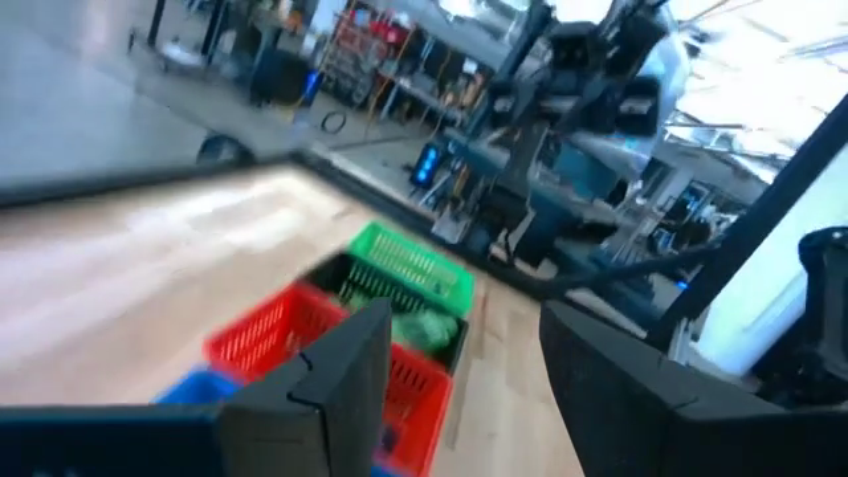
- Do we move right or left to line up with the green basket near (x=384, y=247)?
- left
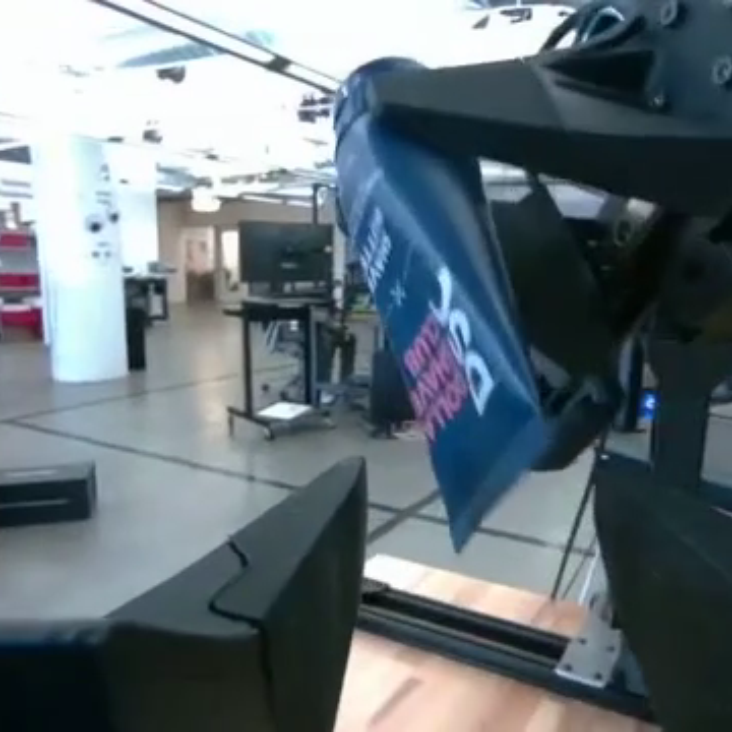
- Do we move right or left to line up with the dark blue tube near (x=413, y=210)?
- left
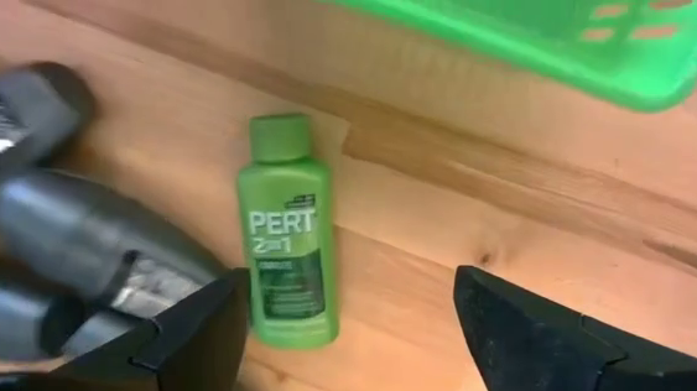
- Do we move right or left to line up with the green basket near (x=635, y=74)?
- right
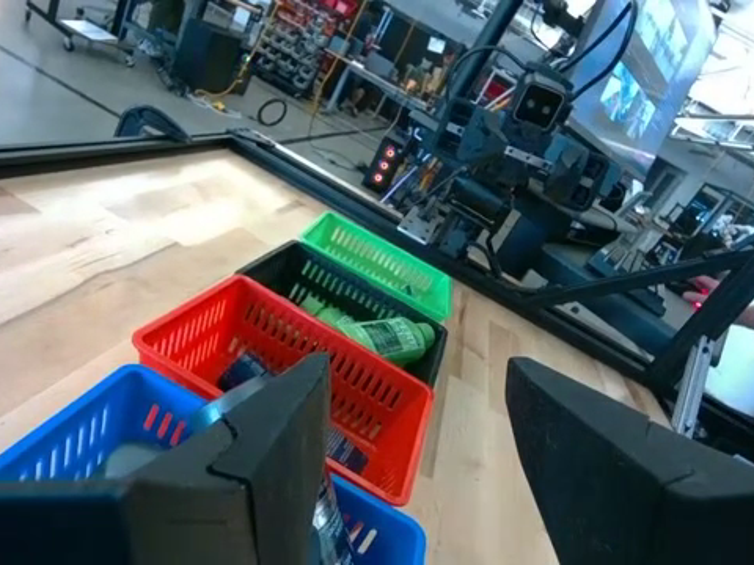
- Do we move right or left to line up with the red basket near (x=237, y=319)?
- left
